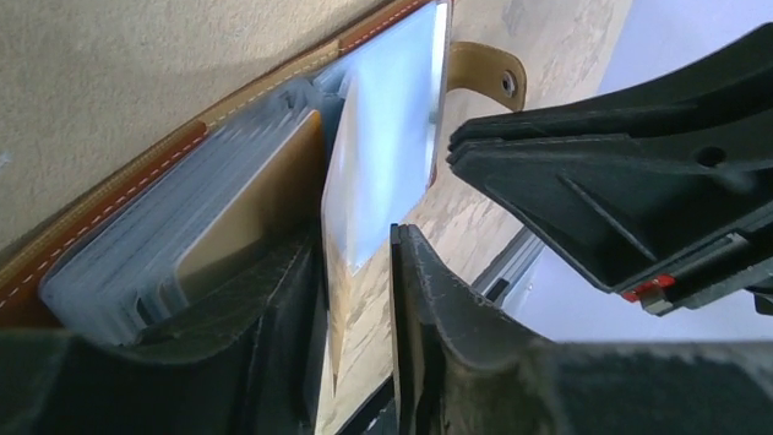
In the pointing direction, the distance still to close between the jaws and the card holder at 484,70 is 9 centimeters.
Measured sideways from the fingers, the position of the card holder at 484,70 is 5 centimeters right.
